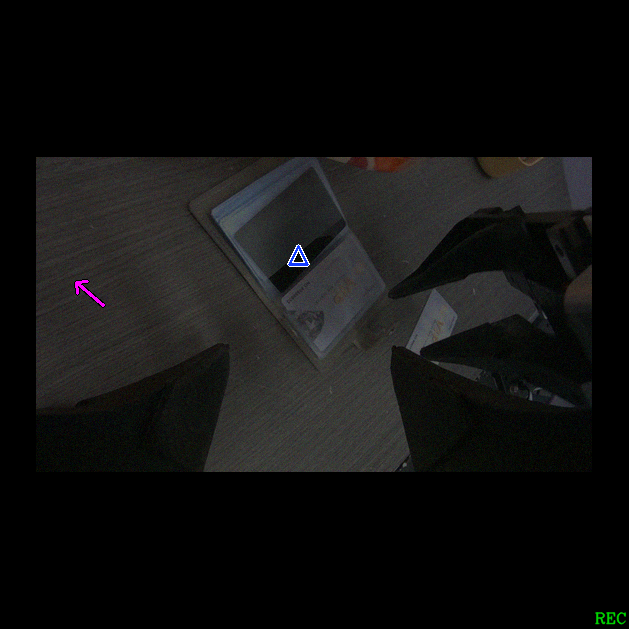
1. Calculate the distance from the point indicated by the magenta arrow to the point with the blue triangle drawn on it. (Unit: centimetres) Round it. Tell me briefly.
14 centimeters
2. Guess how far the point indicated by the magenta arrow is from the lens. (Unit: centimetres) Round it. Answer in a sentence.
The depth is 16 centimeters.
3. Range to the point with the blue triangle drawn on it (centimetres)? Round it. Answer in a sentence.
I'd say 21 centimeters.
